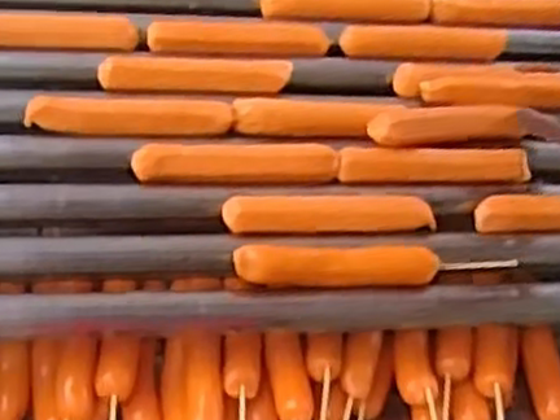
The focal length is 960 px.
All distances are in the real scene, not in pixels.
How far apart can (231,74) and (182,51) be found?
0.041 m

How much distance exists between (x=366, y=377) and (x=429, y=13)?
0.881 ft

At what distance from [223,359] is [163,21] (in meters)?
0.228

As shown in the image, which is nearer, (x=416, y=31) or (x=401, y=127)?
(x=401, y=127)

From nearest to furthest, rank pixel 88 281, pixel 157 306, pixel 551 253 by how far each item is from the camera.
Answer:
pixel 157 306 < pixel 88 281 < pixel 551 253

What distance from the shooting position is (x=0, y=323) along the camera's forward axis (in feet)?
1.626

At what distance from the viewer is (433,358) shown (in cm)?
56.5

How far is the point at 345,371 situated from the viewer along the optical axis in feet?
1.796

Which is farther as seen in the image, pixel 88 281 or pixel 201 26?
pixel 201 26

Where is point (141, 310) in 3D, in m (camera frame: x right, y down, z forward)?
(-0.073, 0.053, 0.504)

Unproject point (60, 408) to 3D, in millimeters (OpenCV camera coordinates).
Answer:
(-117, 106, 509)

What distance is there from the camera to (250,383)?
529mm

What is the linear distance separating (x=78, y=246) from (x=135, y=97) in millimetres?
100

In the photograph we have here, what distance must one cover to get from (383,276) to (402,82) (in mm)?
156

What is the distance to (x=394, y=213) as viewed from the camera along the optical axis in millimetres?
551

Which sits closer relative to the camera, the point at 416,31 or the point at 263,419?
the point at 263,419

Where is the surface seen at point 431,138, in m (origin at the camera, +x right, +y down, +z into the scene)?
(0.091, -0.043, 0.583)

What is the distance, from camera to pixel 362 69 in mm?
640

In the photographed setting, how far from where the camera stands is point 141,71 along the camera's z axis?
1.930ft

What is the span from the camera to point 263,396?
53.7cm

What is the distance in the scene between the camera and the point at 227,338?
551 millimetres

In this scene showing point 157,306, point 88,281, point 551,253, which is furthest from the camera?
point 551,253

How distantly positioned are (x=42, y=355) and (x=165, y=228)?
113 mm
